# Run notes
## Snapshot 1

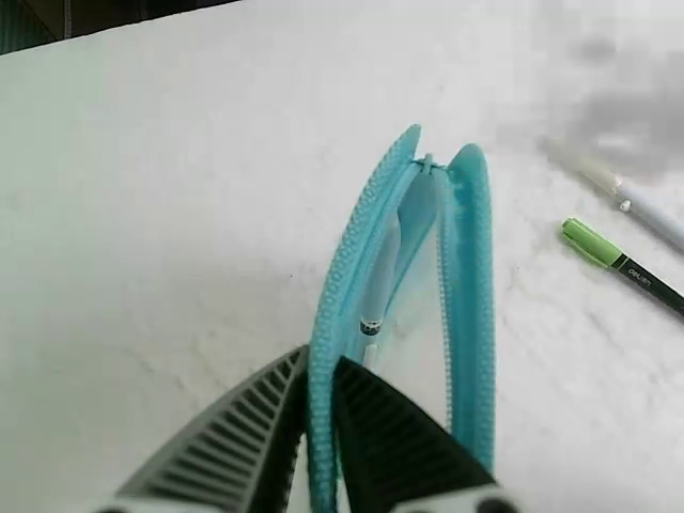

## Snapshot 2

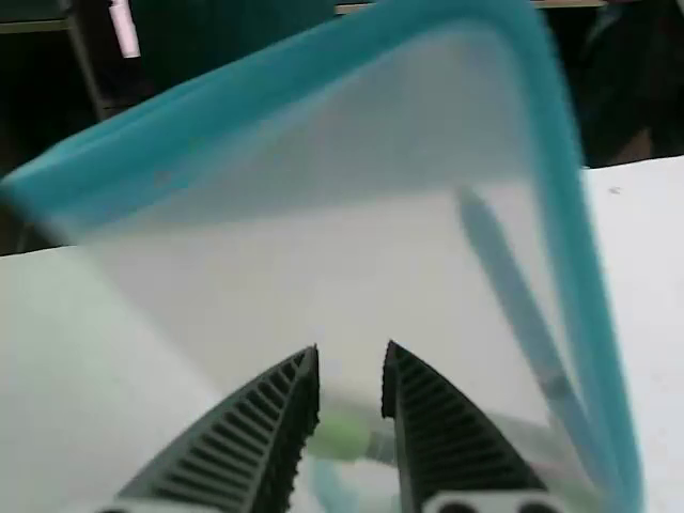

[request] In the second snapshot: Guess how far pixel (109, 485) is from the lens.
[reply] 288 millimetres
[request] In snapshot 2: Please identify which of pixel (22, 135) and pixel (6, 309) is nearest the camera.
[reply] pixel (6, 309)
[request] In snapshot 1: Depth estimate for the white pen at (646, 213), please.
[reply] 340 millimetres
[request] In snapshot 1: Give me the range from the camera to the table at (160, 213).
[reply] 373 millimetres
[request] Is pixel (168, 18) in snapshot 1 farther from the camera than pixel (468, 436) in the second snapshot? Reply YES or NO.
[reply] YES
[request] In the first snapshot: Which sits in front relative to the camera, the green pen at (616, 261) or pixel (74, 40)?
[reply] the green pen at (616, 261)
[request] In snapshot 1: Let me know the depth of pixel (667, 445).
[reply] 284 millimetres
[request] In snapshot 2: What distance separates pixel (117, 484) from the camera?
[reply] 288 millimetres
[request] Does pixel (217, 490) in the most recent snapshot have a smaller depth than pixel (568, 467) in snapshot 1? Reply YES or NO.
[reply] YES
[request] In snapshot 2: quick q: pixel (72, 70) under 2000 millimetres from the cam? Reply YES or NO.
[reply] YES
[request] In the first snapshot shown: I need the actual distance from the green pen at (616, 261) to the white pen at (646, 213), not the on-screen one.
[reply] 48 millimetres
